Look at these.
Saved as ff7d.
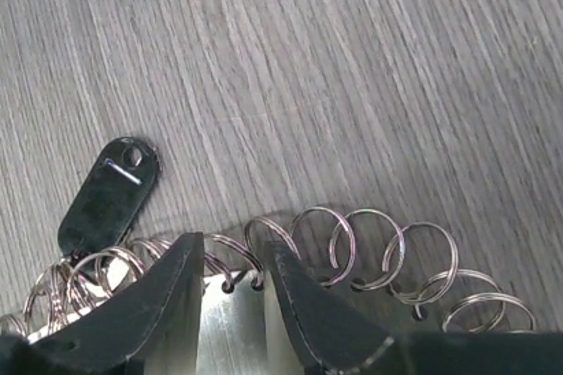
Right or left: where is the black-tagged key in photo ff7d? Left.
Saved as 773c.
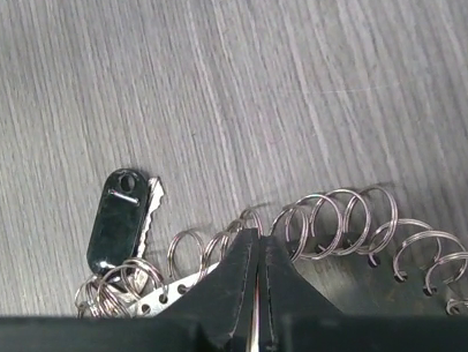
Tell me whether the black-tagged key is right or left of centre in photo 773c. Left.
